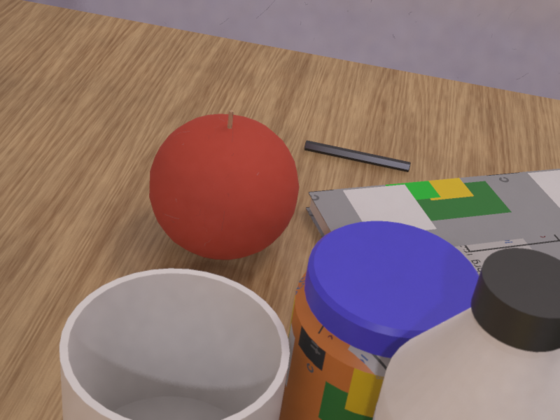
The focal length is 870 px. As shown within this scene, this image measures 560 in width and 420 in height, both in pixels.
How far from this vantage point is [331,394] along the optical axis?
13.24 inches

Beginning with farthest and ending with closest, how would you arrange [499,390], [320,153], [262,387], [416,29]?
1. [416,29]
2. [320,153]
3. [262,387]
4. [499,390]

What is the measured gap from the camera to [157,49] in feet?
2.30

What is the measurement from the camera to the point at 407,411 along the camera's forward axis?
261 millimetres

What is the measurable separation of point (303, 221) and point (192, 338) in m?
0.17

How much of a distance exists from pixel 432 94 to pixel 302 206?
0.658ft

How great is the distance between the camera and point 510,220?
53.7 centimetres

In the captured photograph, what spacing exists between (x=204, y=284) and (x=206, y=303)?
1.0 centimetres

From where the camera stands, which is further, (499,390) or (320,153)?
(320,153)

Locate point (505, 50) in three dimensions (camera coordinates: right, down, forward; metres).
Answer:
(0.212, -0.150, 0.815)

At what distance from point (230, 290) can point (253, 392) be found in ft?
0.16

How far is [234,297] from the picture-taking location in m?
0.36

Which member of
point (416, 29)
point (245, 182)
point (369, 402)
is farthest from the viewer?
point (416, 29)

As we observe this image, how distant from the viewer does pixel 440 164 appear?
1.994 feet

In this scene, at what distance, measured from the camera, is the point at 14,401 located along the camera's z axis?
1.306ft

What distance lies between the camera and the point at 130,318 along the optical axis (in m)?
0.37

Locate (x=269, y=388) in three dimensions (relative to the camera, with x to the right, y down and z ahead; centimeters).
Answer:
(-0.4, 6.5, 31.6)

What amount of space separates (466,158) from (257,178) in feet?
0.73

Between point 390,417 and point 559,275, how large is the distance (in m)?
0.07

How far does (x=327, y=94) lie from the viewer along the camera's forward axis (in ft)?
2.20

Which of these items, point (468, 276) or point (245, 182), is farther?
point (245, 182)

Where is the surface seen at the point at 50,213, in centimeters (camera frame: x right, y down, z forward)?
(-13.6, 0.2, 51.2)
